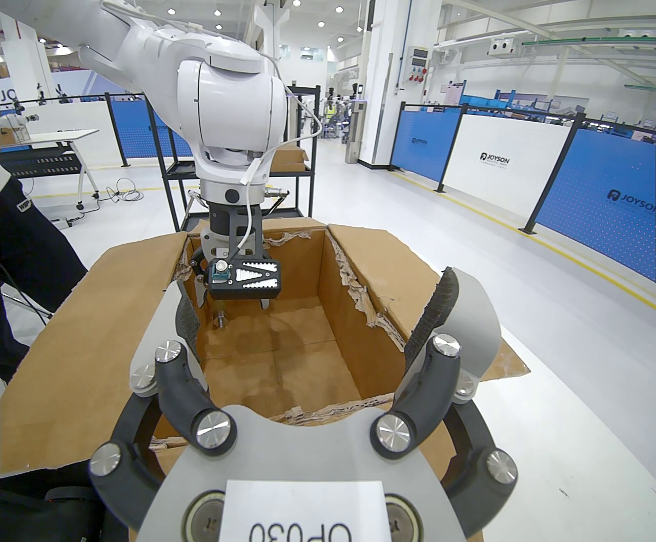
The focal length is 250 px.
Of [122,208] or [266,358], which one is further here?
[122,208]

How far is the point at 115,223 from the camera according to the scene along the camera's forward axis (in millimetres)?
1964

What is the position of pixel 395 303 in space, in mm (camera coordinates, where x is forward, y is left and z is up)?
(273, -93, -39)

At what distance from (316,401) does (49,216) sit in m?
2.754

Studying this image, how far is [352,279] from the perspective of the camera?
1.097ft

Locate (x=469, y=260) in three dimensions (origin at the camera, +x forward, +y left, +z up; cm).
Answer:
(190.0, -125.1, 6.3)

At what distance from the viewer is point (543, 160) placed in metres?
2.221

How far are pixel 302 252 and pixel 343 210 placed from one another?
2272 millimetres

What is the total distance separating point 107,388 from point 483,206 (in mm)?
3682

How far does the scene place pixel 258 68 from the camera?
0.224m

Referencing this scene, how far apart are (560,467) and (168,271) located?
1.823 ft

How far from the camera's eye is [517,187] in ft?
8.208

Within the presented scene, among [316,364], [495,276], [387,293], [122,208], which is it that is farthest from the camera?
[122,208]

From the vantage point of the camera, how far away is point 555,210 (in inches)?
86.11

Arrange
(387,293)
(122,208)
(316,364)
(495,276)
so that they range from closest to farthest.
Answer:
(387,293) < (316,364) < (495,276) < (122,208)

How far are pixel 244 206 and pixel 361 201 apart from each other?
2.771 metres

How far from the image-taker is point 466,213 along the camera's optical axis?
271.3 centimetres

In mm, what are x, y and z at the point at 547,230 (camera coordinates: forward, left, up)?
(2325, -2402, 389)

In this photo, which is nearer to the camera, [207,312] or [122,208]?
[207,312]

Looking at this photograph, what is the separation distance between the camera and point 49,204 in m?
2.168

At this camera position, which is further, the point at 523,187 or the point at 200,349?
the point at 523,187

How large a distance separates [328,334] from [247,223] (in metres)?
0.246

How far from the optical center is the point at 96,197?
2287mm
